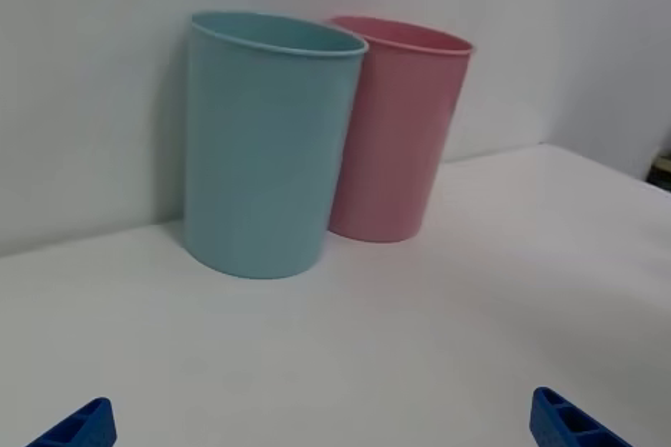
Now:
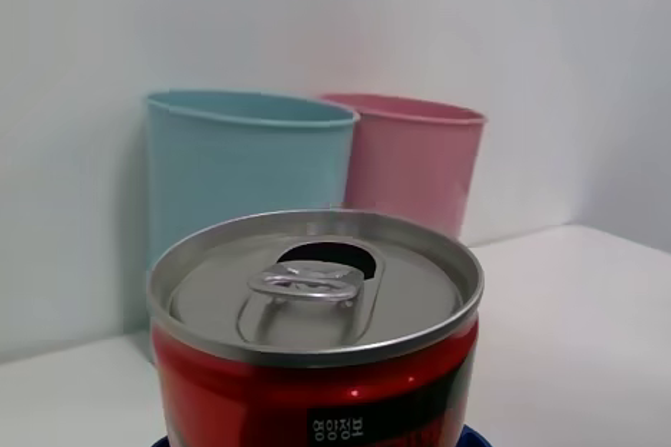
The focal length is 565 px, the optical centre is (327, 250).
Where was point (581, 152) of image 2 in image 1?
[558, 77]
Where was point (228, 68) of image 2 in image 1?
out of view
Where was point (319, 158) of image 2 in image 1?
[335, 83]
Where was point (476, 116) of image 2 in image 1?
[465, 46]
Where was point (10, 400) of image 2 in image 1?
[75, 272]
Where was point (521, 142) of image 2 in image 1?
[503, 66]
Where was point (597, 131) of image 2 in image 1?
[574, 57]
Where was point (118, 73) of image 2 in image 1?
out of view
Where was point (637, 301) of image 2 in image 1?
[589, 215]
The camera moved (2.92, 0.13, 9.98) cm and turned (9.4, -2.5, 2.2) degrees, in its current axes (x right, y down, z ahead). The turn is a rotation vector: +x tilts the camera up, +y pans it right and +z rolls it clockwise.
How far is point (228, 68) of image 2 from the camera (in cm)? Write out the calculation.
In image 1: out of view, so can't triangulate
Estimated depth ≈ 50.2 cm
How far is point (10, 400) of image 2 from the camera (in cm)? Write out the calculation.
In image 1: (75, 272)
Lens distortion: small
Corrected for the turn = (75, 272) rotated by (-9.4, 2.5, -2.2) degrees = (102, 374)
Shift in x = 102 − 10 = 92 px
Pixels from centre = 102 − 327 = -225 px
Depth = (focal length × move right − pixels from centre × move ahead) / shift = (565 × 2.92 − (-225) × 9.98) / 92 = (1649.8 − (-2245.5)) / 92 = 3895.3 / 92 = 42.3 cm
